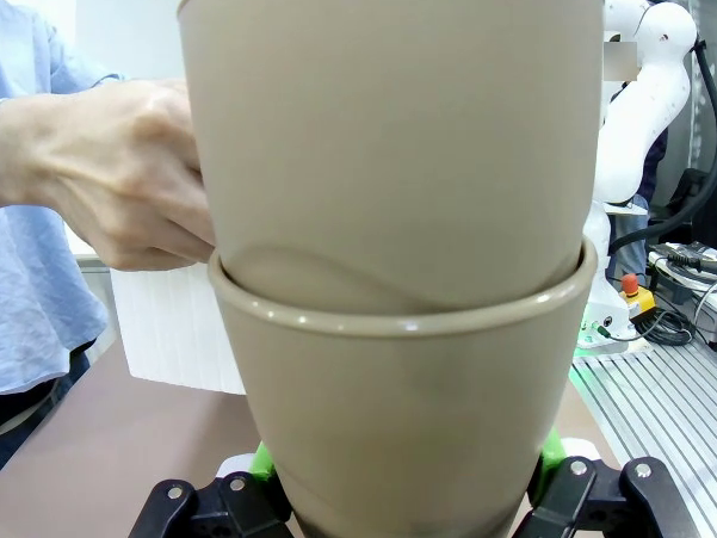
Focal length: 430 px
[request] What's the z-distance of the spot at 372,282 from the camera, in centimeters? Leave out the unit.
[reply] 6.2
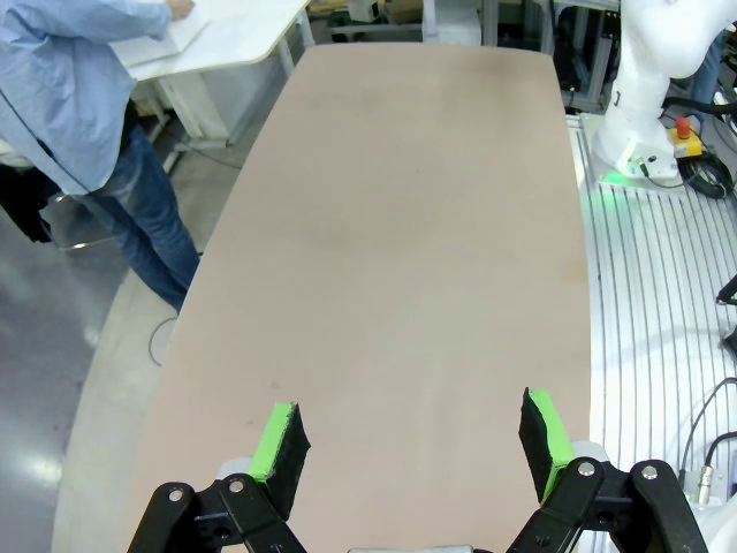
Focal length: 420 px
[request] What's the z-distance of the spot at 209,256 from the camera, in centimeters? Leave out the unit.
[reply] 66.1
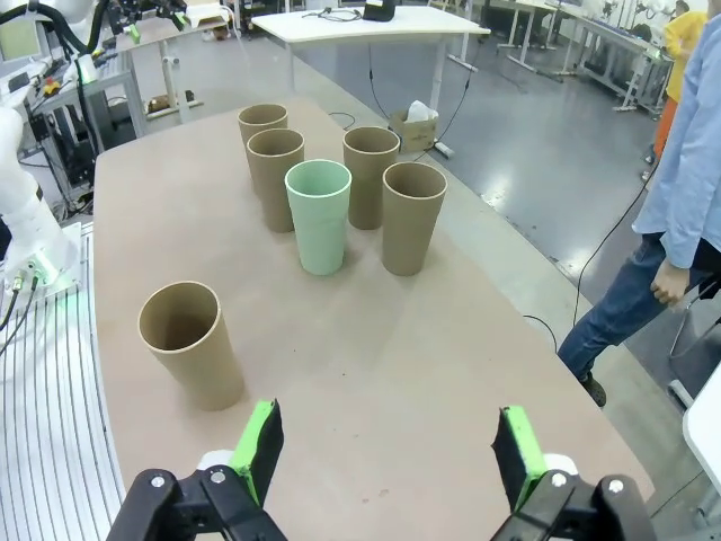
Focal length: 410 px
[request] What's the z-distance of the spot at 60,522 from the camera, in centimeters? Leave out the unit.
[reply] 45.6
